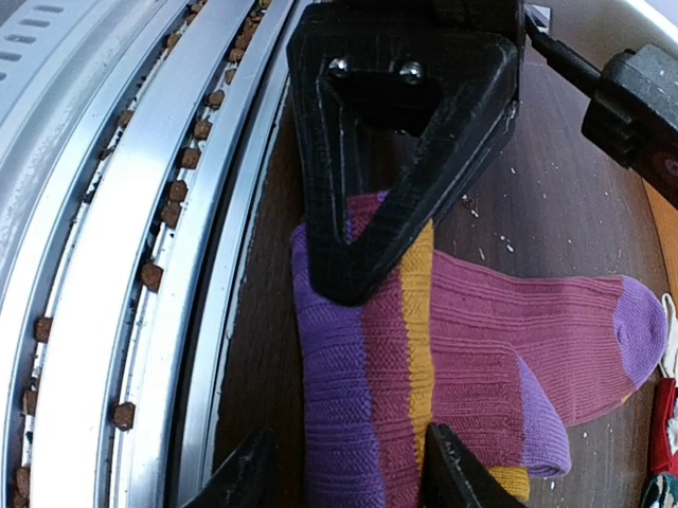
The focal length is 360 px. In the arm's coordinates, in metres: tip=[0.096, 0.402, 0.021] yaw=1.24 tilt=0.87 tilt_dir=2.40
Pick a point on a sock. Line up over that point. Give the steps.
Sock: pixel (589, 336)
Where the gripper would land: (349, 444)
Offset right in the picture ≈ 0.144 m
Offset up in the picture ≈ 0.031 m
Picture right, in the arm's axes = (cos(yaw), sin(yaw)) = (cos(1.24), sin(1.24)) = (0.325, 0.946)
Picture up, in the arm's axes = (-sin(yaw), cos(yaw)) = (-0.946, 0.325)
Move = offset right · picture right + offset up · picture up = 0.144 · (0.325, 0.946) + 0.031 · (-0.946, 0.325) = (0.017, 0.146) m
Target = tip + move = (0.096, 0.402) + (0.017, 0.146) = (0.113, 0.548) m
Distance to move = √(0.017² + 0.146²) = 0.147 m
Already lined up (within 0.02 m)? 0.147 ≥ 0.02, so no
